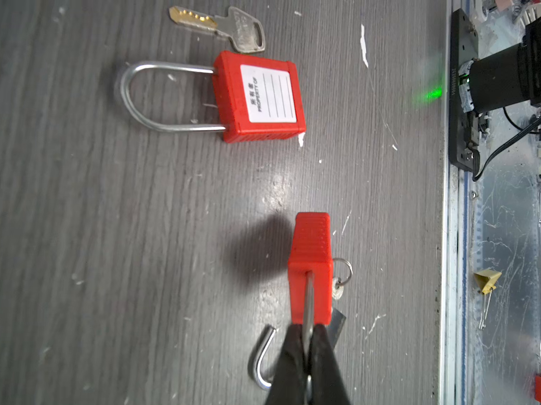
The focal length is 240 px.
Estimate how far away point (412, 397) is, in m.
0.244
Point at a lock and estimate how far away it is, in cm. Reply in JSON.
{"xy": [256, 89], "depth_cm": 12.6}
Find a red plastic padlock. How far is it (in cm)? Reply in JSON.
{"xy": [311, 247], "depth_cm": 11.7}
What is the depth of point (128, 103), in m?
0.099
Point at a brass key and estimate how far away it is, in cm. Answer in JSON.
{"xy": [240, 27], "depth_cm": 14.0}
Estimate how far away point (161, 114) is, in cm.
11.6
